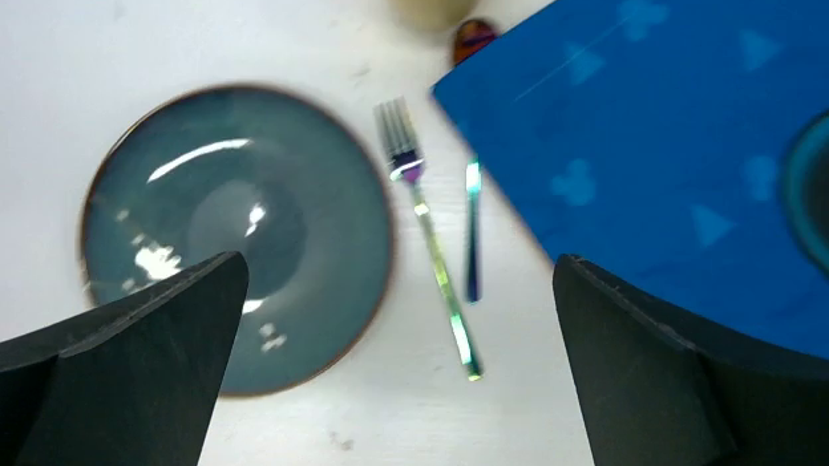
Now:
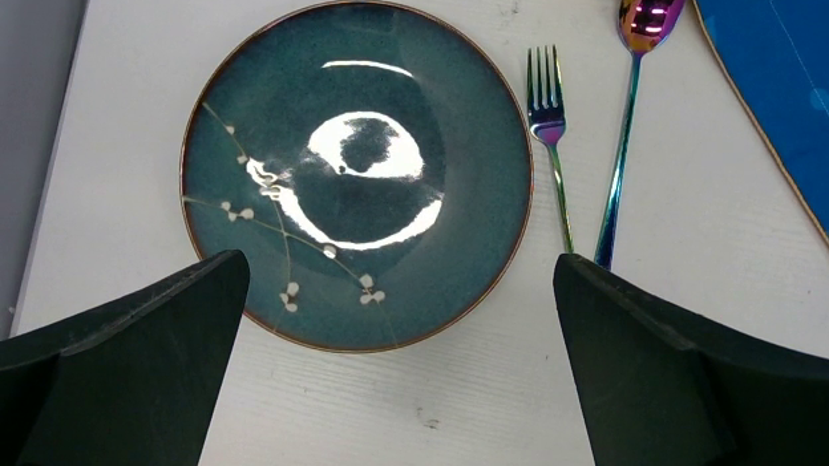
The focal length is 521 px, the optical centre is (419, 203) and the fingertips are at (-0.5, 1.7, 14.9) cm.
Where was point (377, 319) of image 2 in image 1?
[280, 361]
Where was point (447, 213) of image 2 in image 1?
[327, 258]
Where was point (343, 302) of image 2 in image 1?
[247, 352]
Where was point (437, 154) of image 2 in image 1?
[311, 209]
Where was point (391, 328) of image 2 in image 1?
[293, 367]
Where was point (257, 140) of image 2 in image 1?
[149, 220]
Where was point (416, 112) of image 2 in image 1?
[286, 175]
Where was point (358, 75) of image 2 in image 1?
[230, 150]
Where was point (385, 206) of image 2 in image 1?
[273, 261]
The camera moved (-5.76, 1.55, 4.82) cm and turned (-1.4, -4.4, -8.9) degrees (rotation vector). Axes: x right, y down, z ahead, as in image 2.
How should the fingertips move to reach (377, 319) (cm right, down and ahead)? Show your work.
In image 1: (280, 361)
Lens distortion: small
Without the rotation = (280, 361) rotated by (1.4, 4.4, 8.9) degrees = (302, 325)
Shift in x = 302 − 377 = -75 px
Pixels from centre = 302 − 419 = -117 px
Depth = (focal length × move right − pixels from centre × move ahead) ÷ shift = (521 × (-5.76) − (-117) × 4.82) ÷ (-75) = (-3000.96 − (-563.94)) ÷ (-75) = -2437.02 ÷ (-75) = 32.5 cm
Right of the camera = (x − centre x) × depth ÷ focal length = (377 − 419) × 32.5 ÷ 521 = -2.6 cm
Down from the camera = (y − centre y) × depth ÷ focal length = (319 − 203) × 32.5 ÷ 521 = 7.2 cm
From the fingertips = (right, down, depth) − fingertips = (-2.6, 7.2, 32.5) − (-0.5, 1.7, 14.9) = (-2.1, 5.5, 17.6) cm
If I closed now, would that point be between the fingertips? no
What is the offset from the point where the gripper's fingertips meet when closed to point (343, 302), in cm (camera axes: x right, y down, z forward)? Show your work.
In image 1: (247, 352)
Lens distortion: small
Without the rotation = (247, 352) rotated by (1.4, 4.4, 8.9) degrees = (272, 311)
Shift in x = 272 − 343 = -71 px
Pixels from centre = 272 − 419 = -147 px
Depth = (focal length × move right − pixels from centre × move ahead) ÷ shift = (521 × (-5.76) − (-147) × 4.82) ÷ (-71) = (-3000.96 − (-708.54)) ÷ (-71) = -2292.42 ÷ (-71) = 32.3 cm
Right of the camera = (x − centre x) × depth ÷ focal length = (343 − 419) × 32.3 ÷ 521 = -4.7 cm
Down from the camera = (y − centre y) × depth ÷ focal length = (302 − 203) × 32.3 ÷ 521 = 6.1 cm
From the fingertips = (right, down, depth) − fingertips = (-4.7, 6.1, 32.3) − (-0.5, 1.7, 14.9) = (-4.2, 4.4, 17.4) cm
If I closed now, would that point be between the fingertips? no
